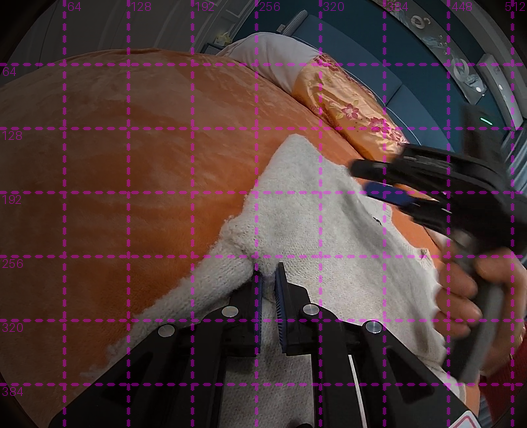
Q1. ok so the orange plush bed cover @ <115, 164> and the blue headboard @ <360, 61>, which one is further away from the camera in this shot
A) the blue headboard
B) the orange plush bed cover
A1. A

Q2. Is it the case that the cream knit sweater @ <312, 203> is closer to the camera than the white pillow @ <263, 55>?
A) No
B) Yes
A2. B

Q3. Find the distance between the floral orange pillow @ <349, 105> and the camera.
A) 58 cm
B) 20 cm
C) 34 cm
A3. A

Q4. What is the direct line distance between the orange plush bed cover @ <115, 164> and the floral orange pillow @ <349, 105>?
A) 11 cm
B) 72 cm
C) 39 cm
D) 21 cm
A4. B

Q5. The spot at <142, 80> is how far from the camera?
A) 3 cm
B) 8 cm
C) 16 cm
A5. C

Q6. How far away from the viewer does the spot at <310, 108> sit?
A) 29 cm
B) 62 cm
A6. B

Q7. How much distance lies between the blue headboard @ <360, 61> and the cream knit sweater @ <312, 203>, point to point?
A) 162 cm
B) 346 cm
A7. A

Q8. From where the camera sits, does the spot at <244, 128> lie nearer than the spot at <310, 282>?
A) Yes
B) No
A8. B

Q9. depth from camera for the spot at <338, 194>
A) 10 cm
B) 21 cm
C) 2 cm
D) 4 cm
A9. B

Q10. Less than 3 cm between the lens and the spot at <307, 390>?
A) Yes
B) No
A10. B

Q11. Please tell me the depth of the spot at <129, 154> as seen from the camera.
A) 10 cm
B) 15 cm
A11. A

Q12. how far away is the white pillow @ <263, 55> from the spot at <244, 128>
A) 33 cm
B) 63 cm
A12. B

